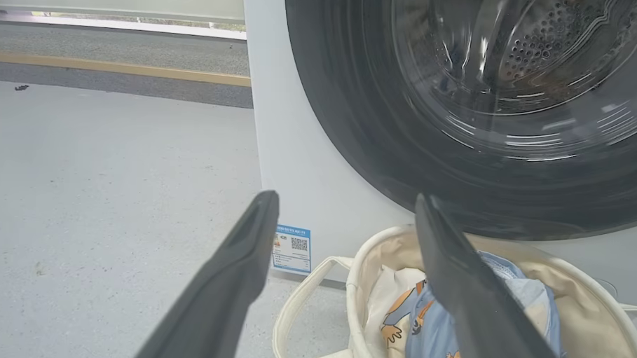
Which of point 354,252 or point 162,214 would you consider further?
point 162,214

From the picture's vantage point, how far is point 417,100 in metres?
0.380

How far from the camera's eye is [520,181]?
36.1cm

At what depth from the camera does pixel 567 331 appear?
0.398 m

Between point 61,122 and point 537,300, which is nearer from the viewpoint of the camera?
point 537,300

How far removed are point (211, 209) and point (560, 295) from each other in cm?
68.1

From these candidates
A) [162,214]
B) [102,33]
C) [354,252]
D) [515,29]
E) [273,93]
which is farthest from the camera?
[102,33]

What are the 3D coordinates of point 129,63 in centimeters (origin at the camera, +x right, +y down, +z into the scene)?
(-66.2, -40.8, 125.8)

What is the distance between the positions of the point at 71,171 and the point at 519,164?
1026mm

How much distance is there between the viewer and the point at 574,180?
342 millimetres

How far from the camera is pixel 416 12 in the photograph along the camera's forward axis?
1.101 ft

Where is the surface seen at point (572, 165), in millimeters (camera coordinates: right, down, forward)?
(272, -13, 341)

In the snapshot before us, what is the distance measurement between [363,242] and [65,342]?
474 mm

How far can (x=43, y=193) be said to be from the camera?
0.857 meters

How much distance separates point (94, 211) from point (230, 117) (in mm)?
527

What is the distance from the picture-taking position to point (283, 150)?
461mm

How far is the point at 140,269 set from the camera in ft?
2.209

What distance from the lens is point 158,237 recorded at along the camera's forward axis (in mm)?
744

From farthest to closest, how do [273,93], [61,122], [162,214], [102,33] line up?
[102,33] > [61,122] > [162,214] > [273,93]

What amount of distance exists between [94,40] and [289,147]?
1357 mm

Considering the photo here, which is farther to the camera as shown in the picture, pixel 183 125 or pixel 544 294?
pixel 183 125

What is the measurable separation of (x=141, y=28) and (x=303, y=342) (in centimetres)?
139.9

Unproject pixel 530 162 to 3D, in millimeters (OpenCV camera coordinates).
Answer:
(234, -17, 358)
